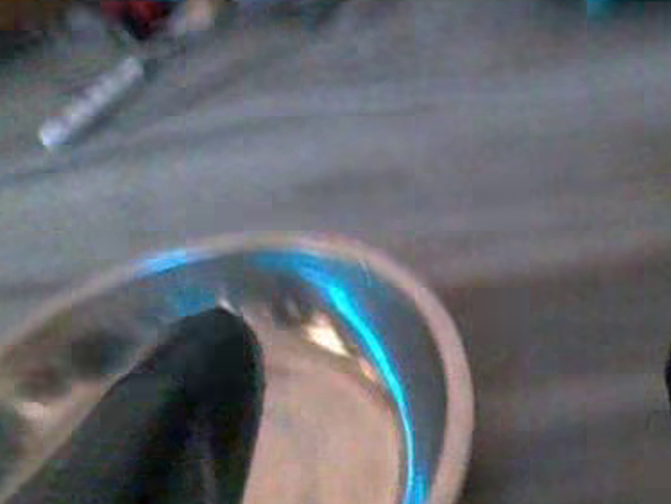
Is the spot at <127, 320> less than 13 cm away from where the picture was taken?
no
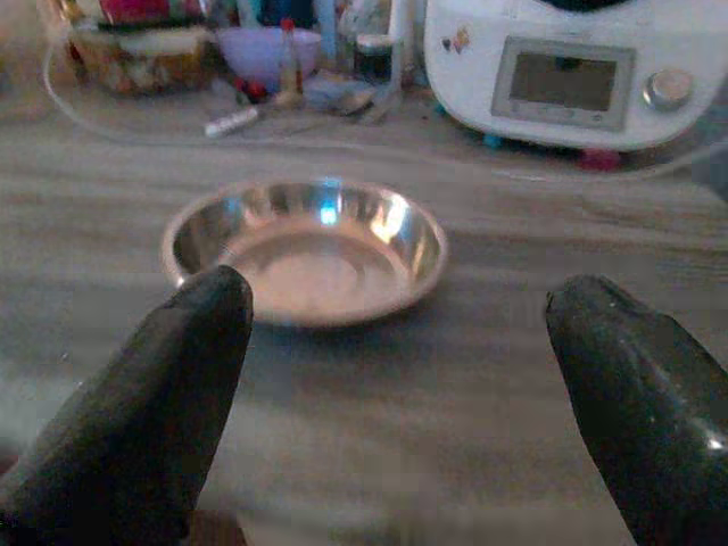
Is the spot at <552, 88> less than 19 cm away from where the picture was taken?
no
